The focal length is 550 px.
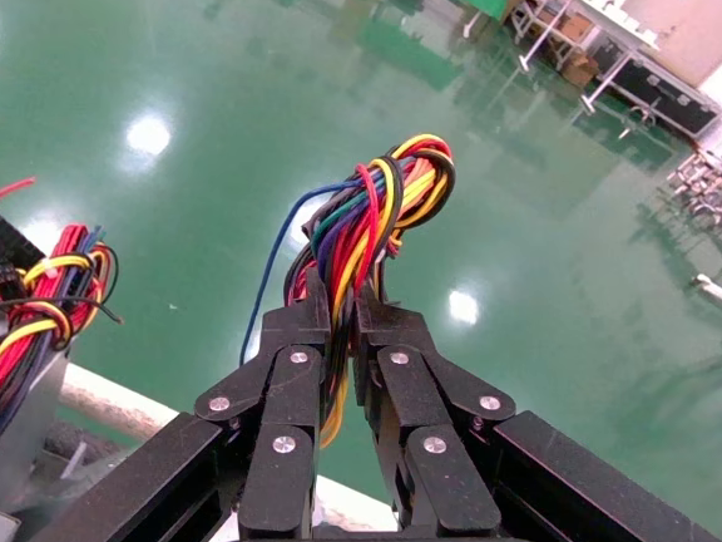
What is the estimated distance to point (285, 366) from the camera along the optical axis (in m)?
0.110

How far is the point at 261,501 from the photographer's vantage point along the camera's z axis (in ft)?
0.250

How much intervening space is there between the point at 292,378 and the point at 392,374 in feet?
0.065

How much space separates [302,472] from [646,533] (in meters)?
0.048

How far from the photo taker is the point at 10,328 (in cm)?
21.8

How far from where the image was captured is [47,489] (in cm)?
30.9

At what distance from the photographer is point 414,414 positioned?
0.097 m

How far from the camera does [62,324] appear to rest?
226mm

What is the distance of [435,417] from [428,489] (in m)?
0.018

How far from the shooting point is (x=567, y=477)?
0.285 feet

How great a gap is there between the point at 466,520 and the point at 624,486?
0.088 feet

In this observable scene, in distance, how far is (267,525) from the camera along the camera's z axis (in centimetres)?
7.2

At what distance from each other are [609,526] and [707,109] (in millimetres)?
7070

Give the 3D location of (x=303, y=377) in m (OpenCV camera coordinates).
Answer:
(-0.012, 0.021, 0.107)

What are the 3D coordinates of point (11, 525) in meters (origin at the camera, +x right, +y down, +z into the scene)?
(-0.141, 0.103, 0.204)

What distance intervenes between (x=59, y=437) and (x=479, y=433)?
1.109ft

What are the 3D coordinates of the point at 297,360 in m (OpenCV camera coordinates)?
(-0.013, 0.019, 0.113)

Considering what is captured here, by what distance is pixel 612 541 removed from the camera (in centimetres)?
8.1
